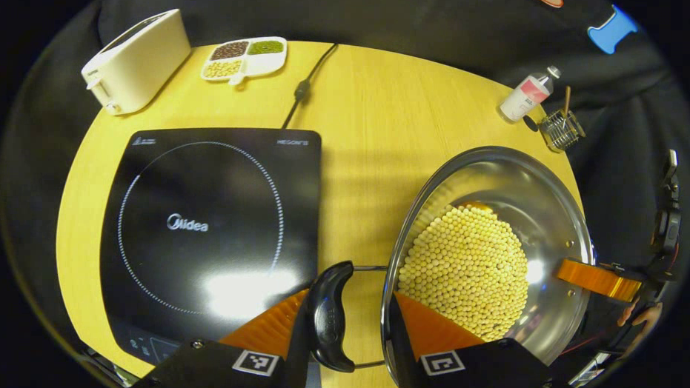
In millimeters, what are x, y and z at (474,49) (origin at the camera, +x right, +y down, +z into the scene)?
(286, -367, 374)

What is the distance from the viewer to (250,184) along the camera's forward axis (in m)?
0.22

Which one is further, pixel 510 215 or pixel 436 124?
pixel 436 124

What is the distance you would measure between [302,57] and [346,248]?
39.8cm

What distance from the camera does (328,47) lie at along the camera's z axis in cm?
40.4

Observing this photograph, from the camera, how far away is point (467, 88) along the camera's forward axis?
1.387 feet

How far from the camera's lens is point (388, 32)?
37.1 centimetres

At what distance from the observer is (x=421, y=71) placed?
41.5 centimetres

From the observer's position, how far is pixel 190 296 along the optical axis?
0.552 feet

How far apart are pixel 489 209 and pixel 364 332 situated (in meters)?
0.20

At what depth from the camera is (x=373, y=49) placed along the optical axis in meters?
0.42

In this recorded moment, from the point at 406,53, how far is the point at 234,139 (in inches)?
16.75

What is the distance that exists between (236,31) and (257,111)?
274 millimetres

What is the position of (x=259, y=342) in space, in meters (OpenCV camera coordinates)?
(-0.038, 0.074, 0.080)

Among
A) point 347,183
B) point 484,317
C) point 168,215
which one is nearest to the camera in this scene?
point 484,317

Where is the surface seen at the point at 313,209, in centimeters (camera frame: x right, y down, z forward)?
(-3.1, 1.8, 22.9)

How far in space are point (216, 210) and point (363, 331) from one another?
0.21 metres

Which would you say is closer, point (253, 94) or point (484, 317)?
point (484, 317)

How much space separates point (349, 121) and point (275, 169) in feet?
0.52

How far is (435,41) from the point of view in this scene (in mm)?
376

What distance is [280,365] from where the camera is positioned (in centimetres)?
6.2

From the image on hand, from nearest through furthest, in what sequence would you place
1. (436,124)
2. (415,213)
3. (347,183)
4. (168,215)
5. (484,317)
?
1. (415,213)
2. (484,317)
3. (168,215)
4. (347,183)
5. (436,124)
